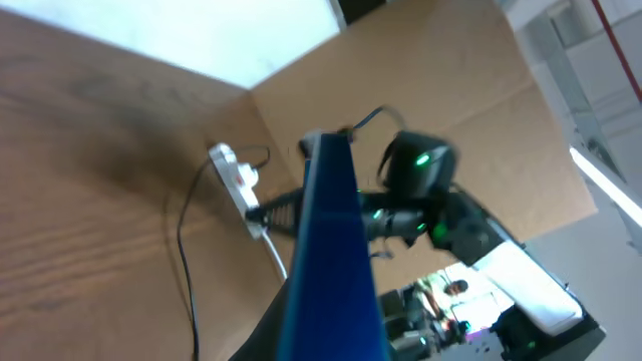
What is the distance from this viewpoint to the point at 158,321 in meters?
0.39

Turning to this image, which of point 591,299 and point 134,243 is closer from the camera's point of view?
point 134,243

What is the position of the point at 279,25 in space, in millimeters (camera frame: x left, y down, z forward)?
(106, -371, 775)

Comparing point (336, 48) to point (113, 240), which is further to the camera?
point (336, 48)

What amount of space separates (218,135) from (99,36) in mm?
295

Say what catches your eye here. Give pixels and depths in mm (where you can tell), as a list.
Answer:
- phone (331, 252)
- brown cardboard wall (431, 80): 949 mm

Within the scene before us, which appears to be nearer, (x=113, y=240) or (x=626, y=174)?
(x=113, y=240)

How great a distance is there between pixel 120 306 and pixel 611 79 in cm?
366.1

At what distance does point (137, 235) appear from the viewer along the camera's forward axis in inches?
16.71

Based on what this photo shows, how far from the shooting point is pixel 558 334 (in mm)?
434

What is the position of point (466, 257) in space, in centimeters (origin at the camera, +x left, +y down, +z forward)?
(-16.7, 8.9, 37.9)

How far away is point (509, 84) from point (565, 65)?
2.65 meters

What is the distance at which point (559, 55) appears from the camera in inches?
113.86

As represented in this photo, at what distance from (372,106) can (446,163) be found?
671 millimetres

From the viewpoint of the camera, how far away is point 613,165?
2.83m

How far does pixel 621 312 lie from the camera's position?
3.23m

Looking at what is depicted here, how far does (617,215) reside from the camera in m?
3.15

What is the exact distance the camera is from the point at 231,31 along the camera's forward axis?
2.291ft
